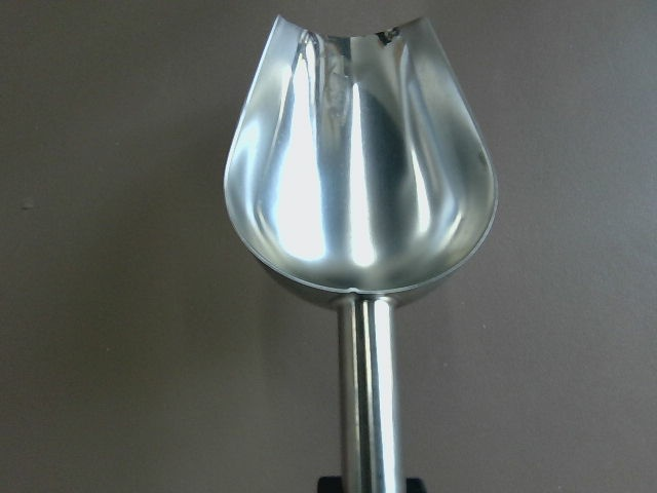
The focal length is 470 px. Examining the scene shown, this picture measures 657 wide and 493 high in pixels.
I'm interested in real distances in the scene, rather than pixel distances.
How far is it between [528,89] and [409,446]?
0.20m

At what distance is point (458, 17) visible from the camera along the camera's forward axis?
10.63 inches

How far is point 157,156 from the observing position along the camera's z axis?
10.52 inches

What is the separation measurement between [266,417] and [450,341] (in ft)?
0.33

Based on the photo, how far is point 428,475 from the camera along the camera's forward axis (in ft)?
0.76

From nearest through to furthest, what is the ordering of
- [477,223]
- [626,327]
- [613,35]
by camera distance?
[477,223] < [626,327] < [613,35]

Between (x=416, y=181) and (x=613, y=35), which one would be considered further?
(x=613, y=35)

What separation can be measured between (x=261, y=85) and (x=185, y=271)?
12.3cm

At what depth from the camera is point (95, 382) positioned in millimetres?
249

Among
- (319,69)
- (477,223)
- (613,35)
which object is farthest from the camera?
(613,35)

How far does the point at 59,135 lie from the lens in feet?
0.90

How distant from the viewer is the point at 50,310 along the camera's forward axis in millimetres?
257

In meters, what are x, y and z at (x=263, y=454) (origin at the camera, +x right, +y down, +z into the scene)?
(-0.033, 0.105, 0.239)

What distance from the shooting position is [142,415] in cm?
24.5

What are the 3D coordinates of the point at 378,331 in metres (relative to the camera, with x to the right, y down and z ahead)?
(0.012, 0.022, 0.121)

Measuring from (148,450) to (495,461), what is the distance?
0.570 ft

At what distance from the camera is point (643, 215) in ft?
0.81

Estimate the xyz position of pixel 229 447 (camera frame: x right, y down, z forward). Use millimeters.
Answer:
(-51, 102, 240)

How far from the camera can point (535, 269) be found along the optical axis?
245mm

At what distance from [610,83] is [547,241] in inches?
3.78

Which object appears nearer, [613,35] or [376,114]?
[376,114]

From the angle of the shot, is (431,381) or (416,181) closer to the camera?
(416,181)

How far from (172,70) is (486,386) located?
0.24 metres
